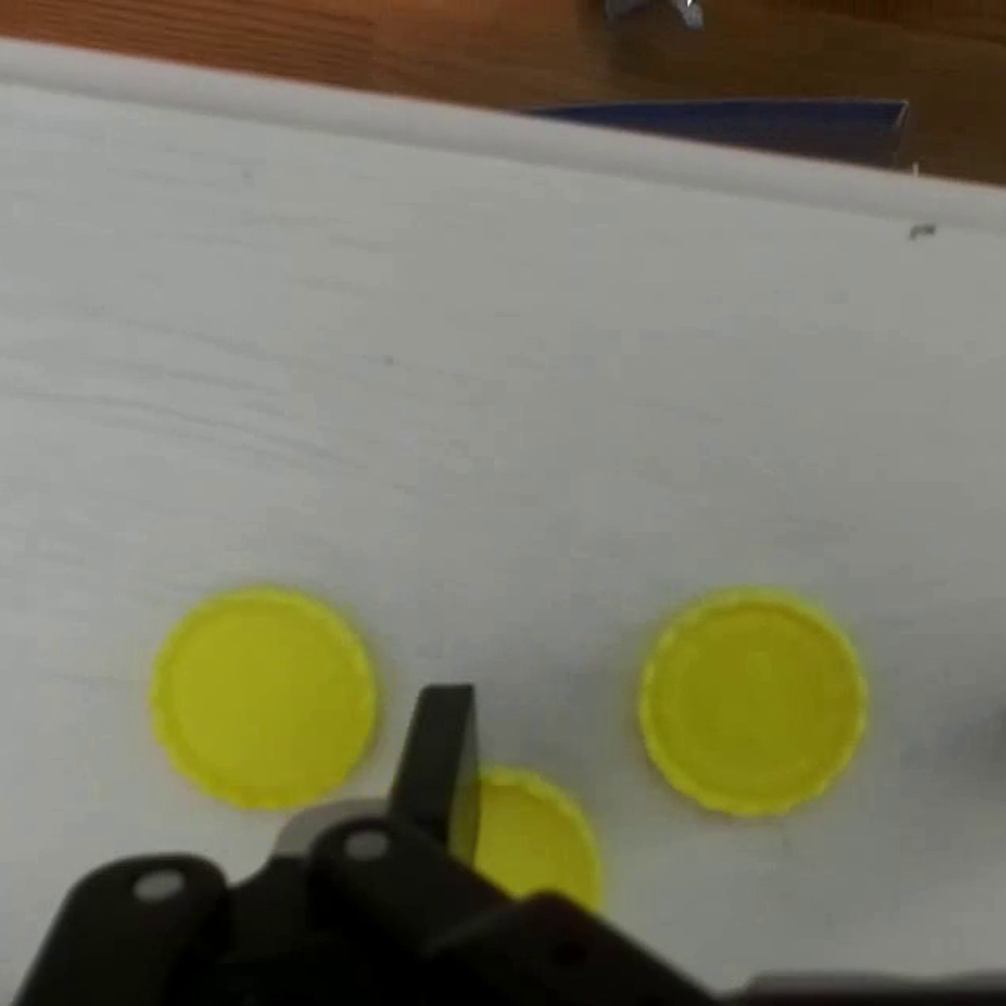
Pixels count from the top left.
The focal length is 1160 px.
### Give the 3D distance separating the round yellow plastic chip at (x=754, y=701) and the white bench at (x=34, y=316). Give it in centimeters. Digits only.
11.3

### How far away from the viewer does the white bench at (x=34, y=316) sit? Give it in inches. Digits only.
6.3

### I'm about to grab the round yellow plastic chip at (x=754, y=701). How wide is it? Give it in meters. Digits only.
0.032

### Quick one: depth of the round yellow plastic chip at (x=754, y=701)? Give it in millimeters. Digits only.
163

